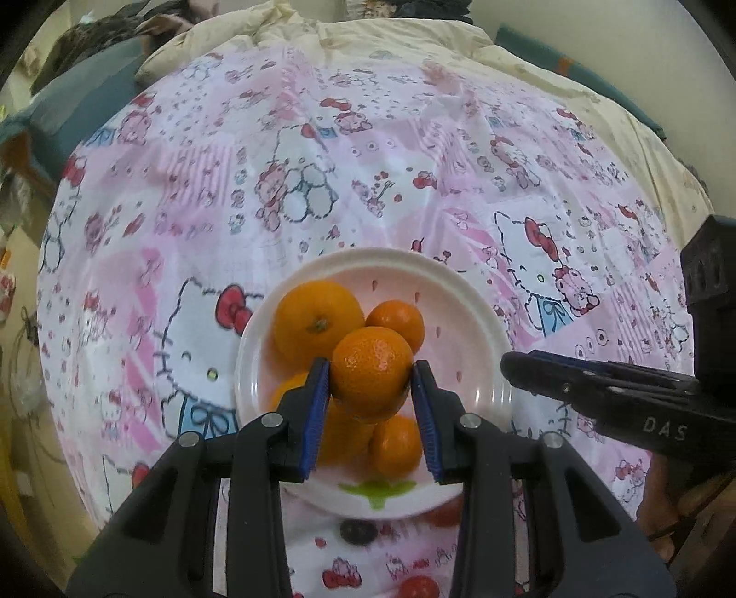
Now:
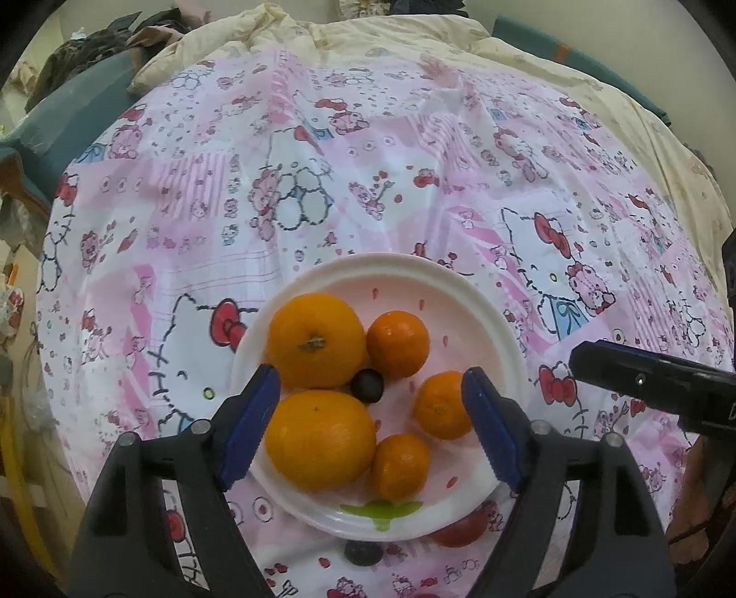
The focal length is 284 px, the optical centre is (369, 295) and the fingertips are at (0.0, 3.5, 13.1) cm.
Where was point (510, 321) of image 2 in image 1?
[499, 316]
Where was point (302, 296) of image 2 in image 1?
[309, 283]
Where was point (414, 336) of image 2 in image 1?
[410, 324]
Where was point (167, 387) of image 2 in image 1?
[171, 367]
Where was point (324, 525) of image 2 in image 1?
[321, 503]
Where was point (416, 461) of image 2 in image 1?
[410, 441]
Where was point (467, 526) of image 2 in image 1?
[456, 507]
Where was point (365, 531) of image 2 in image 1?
[361, 509]
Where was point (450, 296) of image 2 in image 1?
[444, 290]
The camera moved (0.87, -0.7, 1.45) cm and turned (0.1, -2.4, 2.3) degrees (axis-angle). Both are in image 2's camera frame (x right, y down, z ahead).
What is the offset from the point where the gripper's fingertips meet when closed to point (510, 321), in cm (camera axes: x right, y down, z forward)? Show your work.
Same point in image 1: (499, 316)
Lens distortion: too large to triangulate
Depth ≈ 19.6 cm
Right of the camera ≈ 10.7 cm
Down from the camera ≈ 2.0 cm
From the fingertips = (right, down, depth) − fingertips = (10.7, 2.0, 19.6) − (0.0, 3.5, 13.1) = (10.7, -1.5, 6.5) cm
Is that point where the fingertips would close? no
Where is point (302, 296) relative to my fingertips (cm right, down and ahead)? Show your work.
Same point in image 1: (309, 283)
Lens distortion: small
With the camera's turn undone = (309, 283) rotated by (-0.1, 2.4, -2.3) degrees = (321, 286)
Disparity in x = 321 − 302 = 19 px
Pixels from centre = 321 − 369 = -48 px
Depth = (focal length × move right − pixels from centre × move ahead) ÷ disparity = (284 × 0.87 − (-48) × 1.45) ÷ 19 = (247.08 − (-69.6)) ÷ 19 = 316.68 ÷ 19 = 16.7 cm
Right of the camera = (x − centre x) × depth ÷ focal length = (302 − 369) × 16.7 ÷ 284 = -3.9 cm
Down from the camera = (y − centre y) × depth ÷ focal length = (296 − 295) × 16.7 ÷ 284 = 0.1 cm
From the fingertips = (right, down, depth) − fingertips = (-3.9, 0.1, 16.7) − (0.0, 3.5, 13.1) = (-3.9, -3.4, 3.6) cm
Is that point where the fingertips would close? no
